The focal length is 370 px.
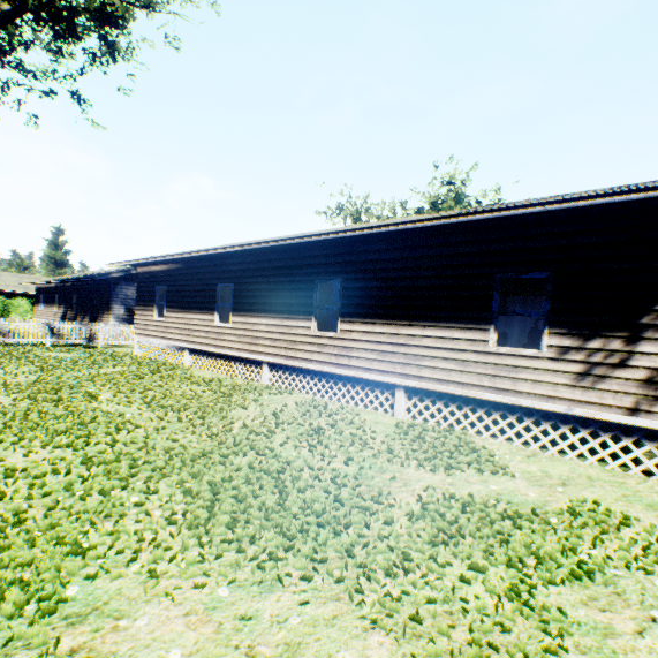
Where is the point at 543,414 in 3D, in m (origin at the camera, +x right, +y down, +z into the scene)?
(4.13, 1.65, 7.10)

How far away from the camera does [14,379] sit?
404 inches

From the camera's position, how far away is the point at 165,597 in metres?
2.76

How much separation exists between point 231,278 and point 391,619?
12259mm

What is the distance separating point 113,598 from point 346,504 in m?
2.50

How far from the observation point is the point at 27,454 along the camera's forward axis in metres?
5.09

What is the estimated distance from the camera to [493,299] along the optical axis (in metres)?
7.67

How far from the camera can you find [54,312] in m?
33.6

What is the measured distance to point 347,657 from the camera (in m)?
2.36

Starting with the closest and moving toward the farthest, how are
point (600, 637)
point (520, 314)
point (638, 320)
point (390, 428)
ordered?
point (600, 637), point (638, 320), point (520, 314), point (390, 428)

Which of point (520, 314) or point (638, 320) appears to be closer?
point (638, 320)

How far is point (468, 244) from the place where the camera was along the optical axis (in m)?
8.07

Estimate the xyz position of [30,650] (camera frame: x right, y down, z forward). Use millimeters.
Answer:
(-1863, 2008, 2241)

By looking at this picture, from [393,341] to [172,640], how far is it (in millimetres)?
7445

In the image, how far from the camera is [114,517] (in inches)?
149

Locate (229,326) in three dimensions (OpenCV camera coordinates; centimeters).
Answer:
(-363, -8, 1348)

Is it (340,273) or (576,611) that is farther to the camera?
(340,273)

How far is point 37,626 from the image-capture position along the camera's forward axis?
91.5 inches

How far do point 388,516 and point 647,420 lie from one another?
4949mm

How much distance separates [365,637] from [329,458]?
3.48m

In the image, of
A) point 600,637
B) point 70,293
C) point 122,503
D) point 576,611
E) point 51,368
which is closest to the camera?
point 600,637

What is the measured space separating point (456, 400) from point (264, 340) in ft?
21.4

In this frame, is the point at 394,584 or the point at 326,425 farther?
the point at 326,425
